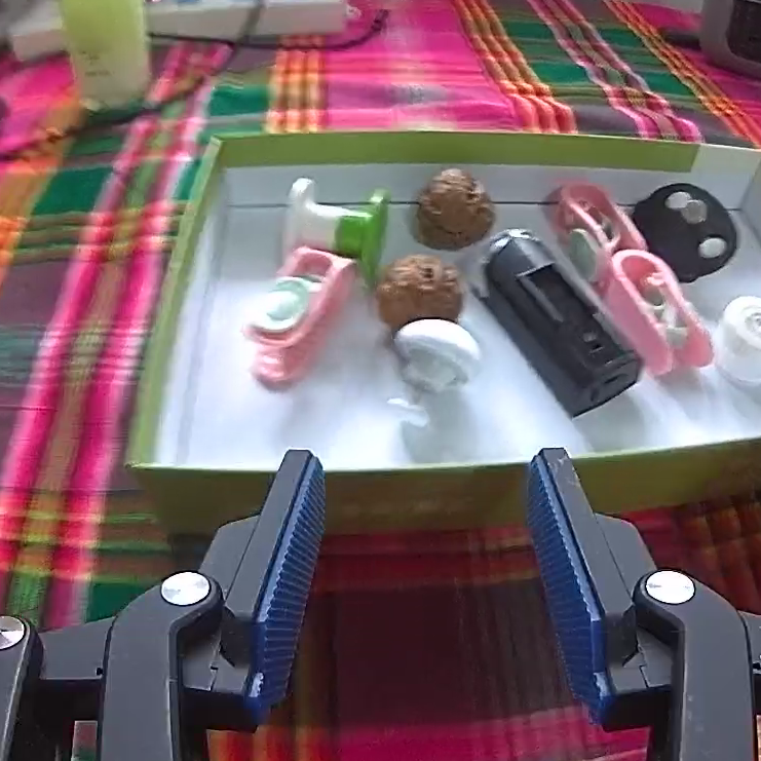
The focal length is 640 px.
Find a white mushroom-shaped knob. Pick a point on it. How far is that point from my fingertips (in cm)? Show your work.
Where the fingertips would meet: pixel (422, 471), depth ~ 13.1 cm
White mushroom-shaped knob: pixel (435, 353), depth ~ 18.1 cm
Ahead = object depth - fingertip depth = 18.1 - 13.1 = 5.0 cm
Right of the fingertips ~ 0.4 cm
Down from the fingertips ~ -2.1 cm
Total distance = sqrt(ahead**2 + right**2 + down**2) = sqrt(5.0**2 + 0.4**2 + (-2.1)**2) = 5.4 cm
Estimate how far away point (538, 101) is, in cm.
33.5
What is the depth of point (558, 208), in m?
0.26
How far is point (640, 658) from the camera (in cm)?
6.9
